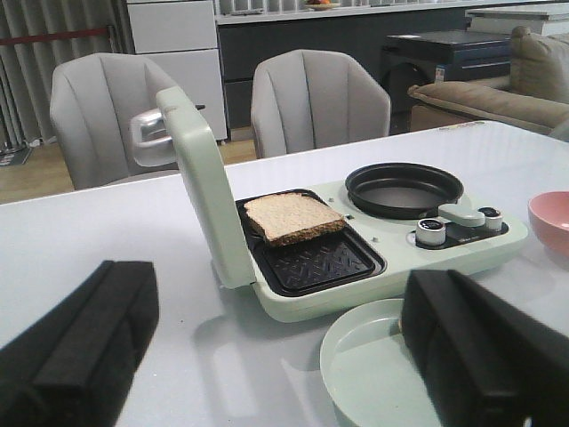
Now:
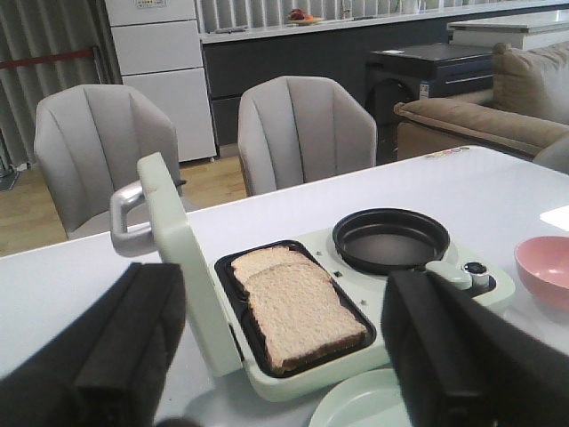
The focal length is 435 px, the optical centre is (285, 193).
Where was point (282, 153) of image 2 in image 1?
[294, 126]
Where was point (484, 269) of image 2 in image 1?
[498, 214]
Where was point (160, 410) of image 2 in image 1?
[172, 331]
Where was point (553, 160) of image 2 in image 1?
[567, 135]
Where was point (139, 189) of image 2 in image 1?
[158, 114]
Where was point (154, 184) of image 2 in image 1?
[173, 105]
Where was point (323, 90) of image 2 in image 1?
[338, 63]
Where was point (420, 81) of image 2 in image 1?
[436, 65]
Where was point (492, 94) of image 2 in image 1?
[509, 80]
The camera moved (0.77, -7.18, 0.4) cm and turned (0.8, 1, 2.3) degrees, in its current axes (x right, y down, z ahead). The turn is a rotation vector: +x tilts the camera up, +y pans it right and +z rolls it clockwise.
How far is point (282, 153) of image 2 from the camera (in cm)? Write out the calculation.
In image 1: (294, 126)
Lens distortion: small
With the camera's turn undone = (294, 126) rotated by (-0.8, -1, -2.3) degrees = (284, 132)
Disparity in y = 132 - 153 = -21 px
Pixels from centre = 132 - 193 = -61 px
Depth = (focal length * move down - pixels from centre * move ahead) / disparity = (435 * (-7.18) - (-61) * 0.4) / (-21) = (-3123.3 - (-24.4)) / (-21) = -3098.9 / (-21) = 147.6 cm
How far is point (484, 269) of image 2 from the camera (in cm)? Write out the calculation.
In image 1: (498, 214)
Lens distortion: small
With the camera's turn undone = (498, 214) rotated by (-0.8, -1, -2.3) degrees = (490, 212)
Disparity in y = 212 - 269 = -57 px
Pixels from centre = 212 - 193 = 19 px
Depth = (focal length * move down - pixels from centre * move ahead) / disparity = (435 * (-7.18) - 19 * 0.4) / (-57) = (-3123.3 - 7.6) / (-57) = -3130.9 / (-57) = 54.9 cm
